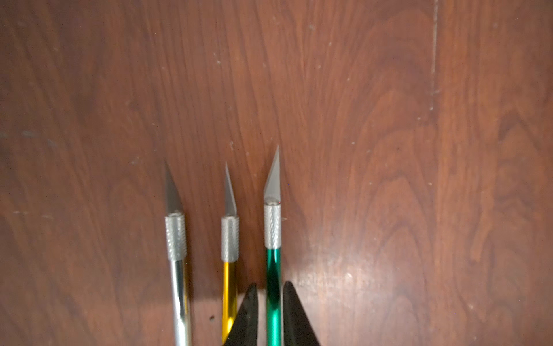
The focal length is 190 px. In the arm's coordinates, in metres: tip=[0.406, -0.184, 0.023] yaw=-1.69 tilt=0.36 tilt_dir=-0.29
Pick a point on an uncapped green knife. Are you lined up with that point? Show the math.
Uncapped green knife: at (272, 263)
Going straight down, the gripper lands at: (271, 284)
Offset right in the picture ≈ 0.001 m
Offset up in the picture ≈ 0.010 m
Picture right, in the arm's axes = (cos(yaw), sin(yaw)) = (cos(-1.69), sin(-1.69)) = (-0.119, -0.993)
Picture up, in the arm's axes = (-sin(yaw), cos(yaw)) = (0.993, -0.119)
Move = offset right × picture right + offset up × picture up = 0.001 × (-0.119, -0.993) + 0.010 × (0.993, -0.119) = (0.010, -0.002) m
Goal = tip + move = (0.406, -0.184) + (0.010, -0.002) = (0.416, -0.186) m
Length of the move = √(0.010² + (-0.002)²) = 0.010 m
Lined up (within 0.02 m)? 0.010 < 0.02, so yes
